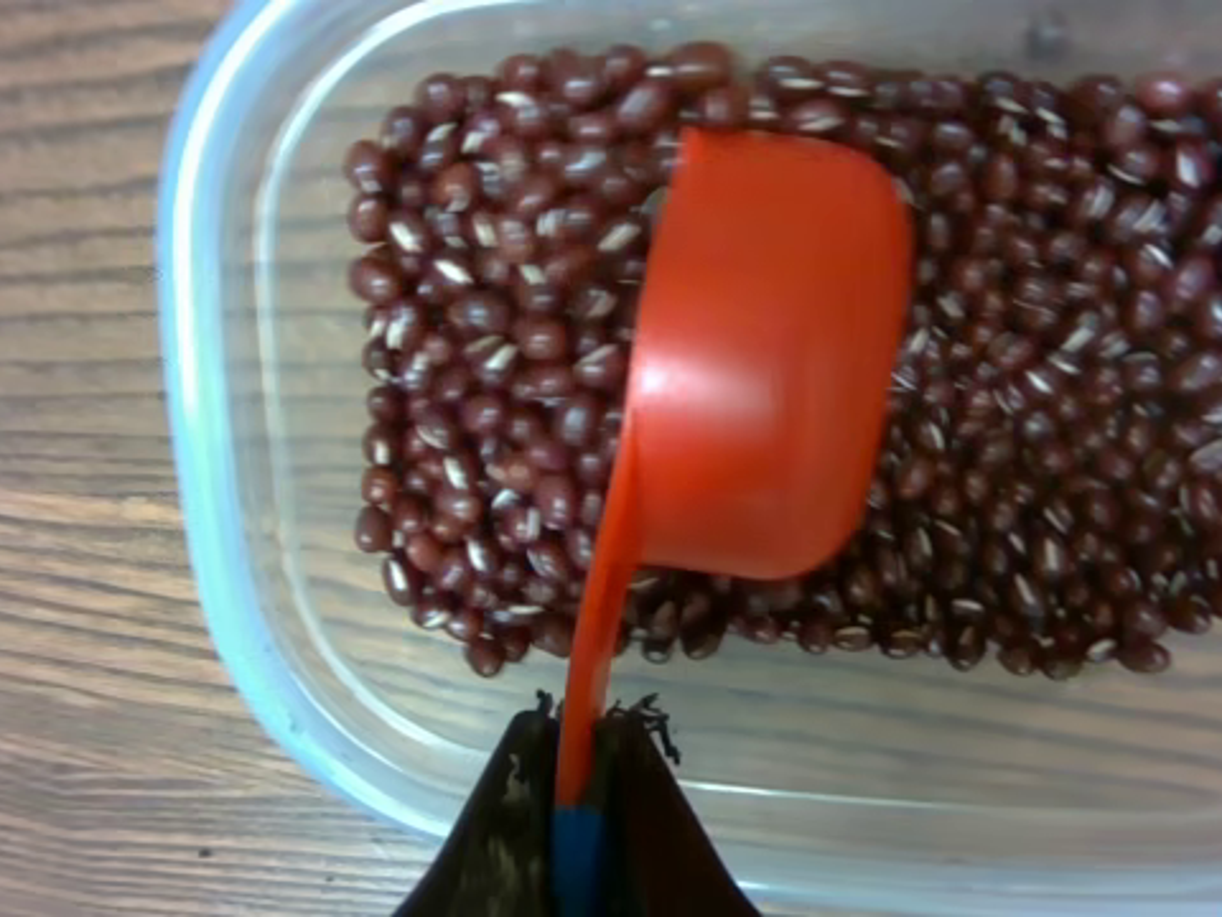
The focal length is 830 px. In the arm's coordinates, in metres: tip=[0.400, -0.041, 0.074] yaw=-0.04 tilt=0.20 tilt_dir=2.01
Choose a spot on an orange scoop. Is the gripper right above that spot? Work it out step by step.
Orange scoop: at (800, 365)
Spot straight below the gripper: (624, 601)
Error right in the image: about 0.022 m
Error up in the image: about 0.043 m
Image right, in the arm's axes = (cos(yaw), sin(yaw)) = (cos(-0.04), sin(-0.04)) = (0.999, -0.040)
Image up, in the arm's axes = (-sin(yaw), cos(yaw)) = (0.040, 0.999)
Move = error right * image right + error up * image up = 0.022 * (0.999, -0.040) + 0.043 * (0.040, 0.999) = (0.024, 0.042) m
Goal = tip + move = (0.400, -0.041) + (0.024, 0.042) = (0.424, 0.001) m
Length of the move = sqrt(0.024^2 + 0.042^2) = 0.048 m
Lined up (within 0.02 m)? 0.048 >= 0.02, so no
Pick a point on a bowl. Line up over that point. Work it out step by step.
Bowl: at (915, 788)
Spot straight below the gripper: (624, 601)
Error right in the image: about 0.061 m
Error up in the image: about -0.057 m
Image right, in the arm's axes = (cos(yaw), sin(yaw)) = (cos(-0.04), sin(-0.04)) = (0.999, -0.040)
Image up, in the arm's axes = (-sin(yaw), cos(yaw)) = (0.040, 0.999)
Move = error right * image right + error up * image up = 0.061 * (0.999, -0.040) + (-0.057) * (0.040, 0.999) = (0.059, -0.059) m
Goal = tip + move = (0.400, -0.041) + (0.059, -0.059) = (0.459, -0.100) m
Length of the move = sqrt(0.059^2 + (-0.059)^2) = 0.083 m
Lined up already (within 0.02 m)? 0.083 >= 0.02, so no
